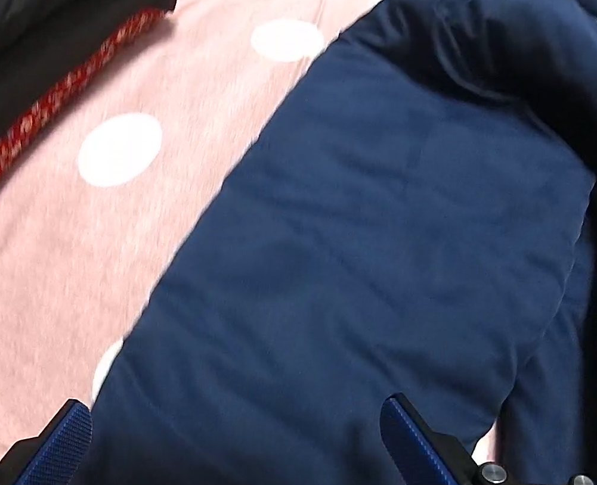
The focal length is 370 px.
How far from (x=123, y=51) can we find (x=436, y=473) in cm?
41.5

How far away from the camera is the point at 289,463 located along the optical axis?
131 mm

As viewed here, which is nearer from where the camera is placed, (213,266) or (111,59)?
(213,266)

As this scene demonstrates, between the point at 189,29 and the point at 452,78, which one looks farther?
the point at 189,29

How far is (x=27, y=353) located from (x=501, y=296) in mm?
301

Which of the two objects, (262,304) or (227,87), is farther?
(227,87)

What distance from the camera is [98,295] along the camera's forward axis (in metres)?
0.207

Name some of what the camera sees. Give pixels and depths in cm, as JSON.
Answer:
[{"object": "large navy blue jacket", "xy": [356, 249], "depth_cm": 18.7}]

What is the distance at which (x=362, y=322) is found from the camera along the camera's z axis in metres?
0.168

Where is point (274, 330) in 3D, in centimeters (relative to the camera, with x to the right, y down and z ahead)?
(-1.1, 3.9, 16.0)

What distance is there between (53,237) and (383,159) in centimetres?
23.2

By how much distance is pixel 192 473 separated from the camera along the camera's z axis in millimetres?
125

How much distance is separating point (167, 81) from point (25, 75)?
125mm

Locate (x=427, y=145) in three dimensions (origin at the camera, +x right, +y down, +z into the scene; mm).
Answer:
(85, -64, 222)

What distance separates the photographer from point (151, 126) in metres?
0.265

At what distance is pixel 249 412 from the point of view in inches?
5.53

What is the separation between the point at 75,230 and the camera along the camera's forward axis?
225 millimetres

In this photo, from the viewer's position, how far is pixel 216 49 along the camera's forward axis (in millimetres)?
309
